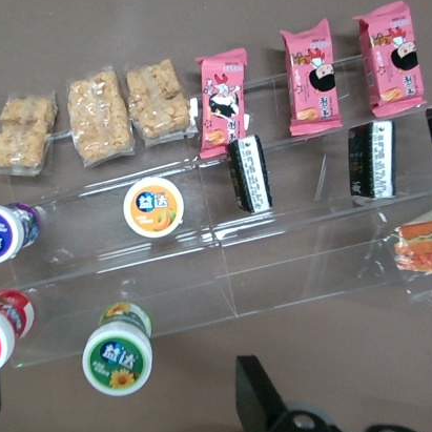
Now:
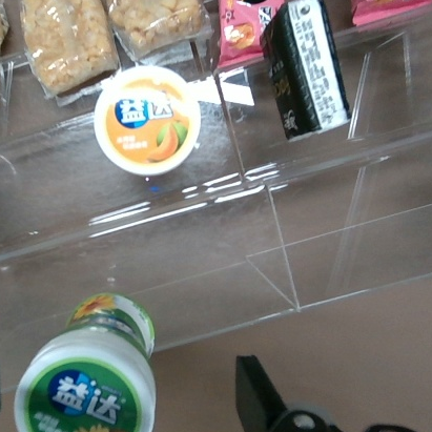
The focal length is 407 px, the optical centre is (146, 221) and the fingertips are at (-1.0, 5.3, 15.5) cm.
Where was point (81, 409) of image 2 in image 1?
[116, 361]
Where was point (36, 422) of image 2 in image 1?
[93, 366]
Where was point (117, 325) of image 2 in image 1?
[132, 320]
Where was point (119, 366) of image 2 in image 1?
[135, 340]
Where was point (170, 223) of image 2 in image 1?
[163, 262]
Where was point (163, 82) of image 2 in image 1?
[163, 187]
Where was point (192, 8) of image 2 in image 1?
[185, 117]
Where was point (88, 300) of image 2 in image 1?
[114, 305]
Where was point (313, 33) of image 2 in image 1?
[252, 157]
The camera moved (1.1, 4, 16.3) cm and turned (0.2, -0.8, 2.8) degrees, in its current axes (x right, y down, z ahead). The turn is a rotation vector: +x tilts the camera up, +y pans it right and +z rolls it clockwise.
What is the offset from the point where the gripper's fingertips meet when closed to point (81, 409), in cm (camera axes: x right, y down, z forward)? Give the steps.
Match in image 1: (116, 361)
Lens distortion: small
Without the rotation = (116, 361) rotated by (-0.2, 0.8, -2.8) degrees = (129, 364)
Disparity in x = 129 − 81 = 48 px
Pixels from centre = 129 − 146 = -17 px
Depth = (focal length × move right − pixels from centre × move ahead) / disparity = (407 × 1.1 − (-17) × 16.3) / 48 = (447.7 − (-277.1)) / 48 = 724.8 / 48 = 15.1 cm
Right of the camera = (x − centre x) × depth / focal length = (81 − 146) × 15.1 / 407 = -2.4 cm
Down from the camera = (y − centre y) × depth / focal length = (409 − 221) × 15.1 / 407 = 7.0 cm
From the fingertips = (right, down, depth) − fingertips = (-2.4, 7.0, 15.1) − (-1.0, 5.3, 15.5) = (-1.4, 1.7, -0.4) cm
Is that point where the fingertips would close? maybe
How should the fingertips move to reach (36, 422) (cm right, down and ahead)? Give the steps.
Match in image 1: (93, 366)
Lens distortion: small
Without the rotation = (93, 366) rotated by (-0.2, 0.8, -2.8) degrees = (106, 370)
Disparity in x = 106 − 36 = 70 px
Pixels from centre = 106 − 146 = -40 px
Depth = (focal length × move right − pixels from centre × move ahead) / disparity = (407 × 1.1 − (-40) × 16.3) / 70 = (447.7 − (-652)) / 70 = 1099.7 / 70 = 15.7 cm
Right of the camera = (x − centre x) × depth / focal length = (36 − 146) × 15.7 / 407 = -4.2 cm
Down from the camera = (y − centre y) × depth / focal length = (422 − 221) × 15.7 / 407 = 7.8 cm
From the fingertips = (right, down, depth) − fingertips = (-4.2, 7.8, 15.7) − (-1.0, 5.3, 15.5) = (-3.2, 2.5, 0.2) cm
Is that point where the fingertips would close? no
